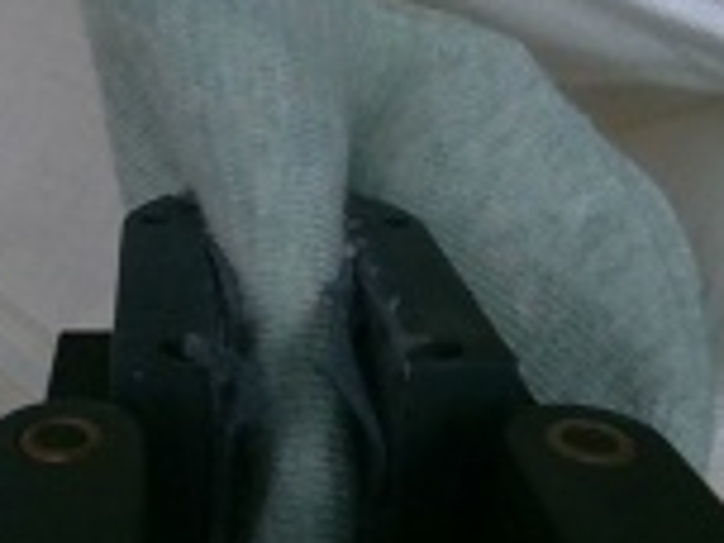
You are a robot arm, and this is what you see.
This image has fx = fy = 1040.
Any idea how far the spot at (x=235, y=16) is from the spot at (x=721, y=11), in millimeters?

Roughly 51 millimetres.

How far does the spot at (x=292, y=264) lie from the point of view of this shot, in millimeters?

Maybe 95 millimetres.

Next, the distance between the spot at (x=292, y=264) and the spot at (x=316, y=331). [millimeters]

7 millimetres

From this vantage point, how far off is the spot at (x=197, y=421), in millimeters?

Looks like 79 millimetres.

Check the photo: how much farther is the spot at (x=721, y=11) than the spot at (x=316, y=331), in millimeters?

Depth difference is 22 millimetres.

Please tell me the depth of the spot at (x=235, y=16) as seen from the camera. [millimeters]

Looks like 107 millimetres.

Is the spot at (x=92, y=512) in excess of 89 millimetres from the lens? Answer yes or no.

no

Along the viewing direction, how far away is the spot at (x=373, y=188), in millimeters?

Approximately 126 millimetres.

